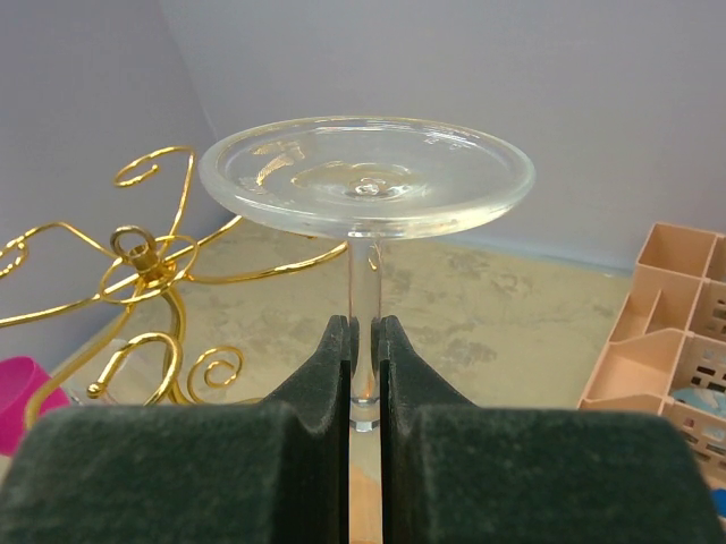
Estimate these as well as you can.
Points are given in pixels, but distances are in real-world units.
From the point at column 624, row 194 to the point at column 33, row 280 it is 33 inches.
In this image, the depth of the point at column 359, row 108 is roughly 27 inches.
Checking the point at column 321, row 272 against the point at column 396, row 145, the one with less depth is the point at column 396, row 145.
